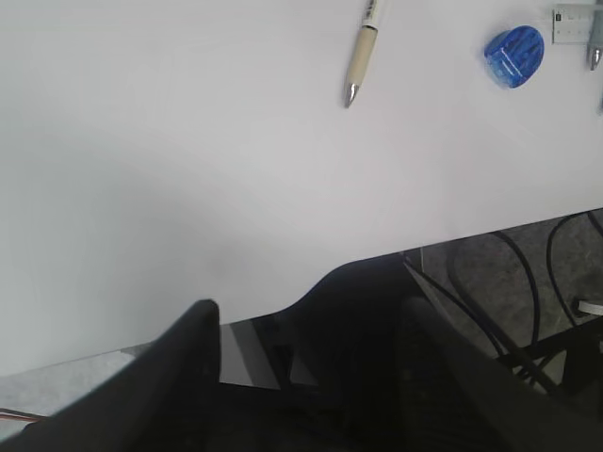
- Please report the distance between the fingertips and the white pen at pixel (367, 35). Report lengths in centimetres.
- roughly 24.9 centimetres
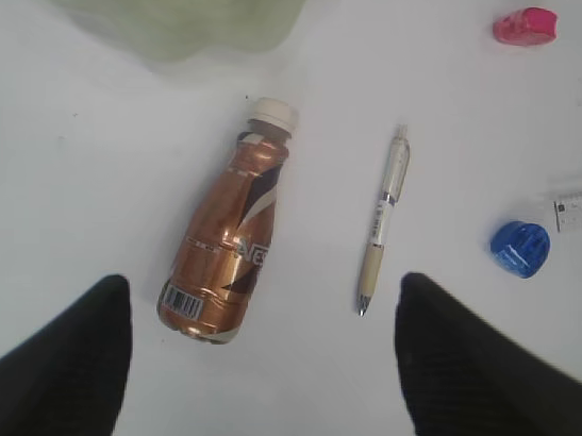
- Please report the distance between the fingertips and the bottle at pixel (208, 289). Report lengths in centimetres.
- roughly 21.5 centimetres
